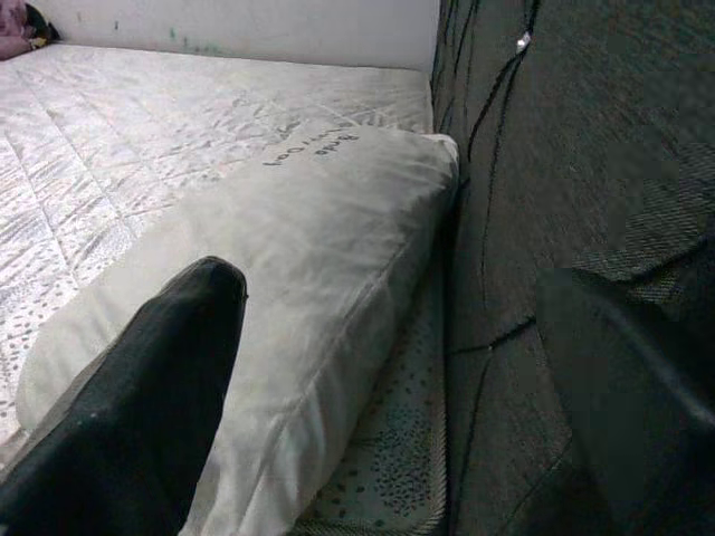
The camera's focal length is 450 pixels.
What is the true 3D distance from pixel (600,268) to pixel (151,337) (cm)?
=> 15.9 cm
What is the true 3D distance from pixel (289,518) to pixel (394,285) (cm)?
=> 23.1 cm
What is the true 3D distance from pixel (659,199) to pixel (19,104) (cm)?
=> 134.6 cm
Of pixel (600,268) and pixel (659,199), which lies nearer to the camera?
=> pixel (659,199)
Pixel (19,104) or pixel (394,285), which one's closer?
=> pixel (394,285)
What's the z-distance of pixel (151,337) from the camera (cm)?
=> 6.8 cm
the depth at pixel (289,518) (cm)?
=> 27.2 cm
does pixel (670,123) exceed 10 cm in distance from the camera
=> yes
